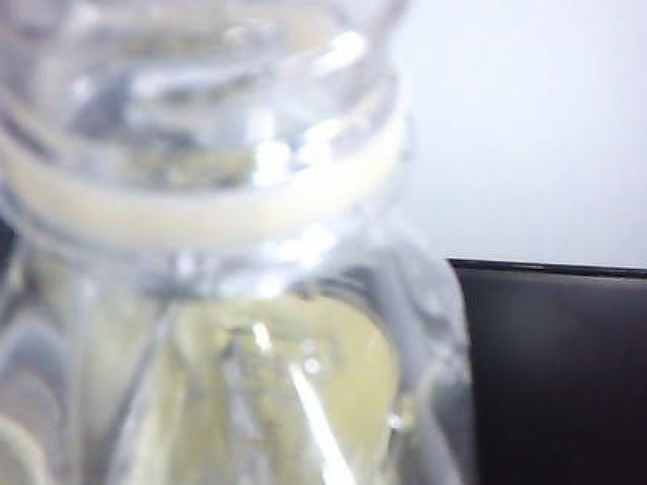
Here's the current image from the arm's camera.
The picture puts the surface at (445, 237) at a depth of 33.1cm.
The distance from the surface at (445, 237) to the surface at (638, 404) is 14.4cm.
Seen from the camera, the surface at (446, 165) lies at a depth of 33.8cm.
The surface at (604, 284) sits 20.9cm from the camera.
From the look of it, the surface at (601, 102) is 34.4cm from the camera.
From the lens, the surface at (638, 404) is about 20.0cm away.
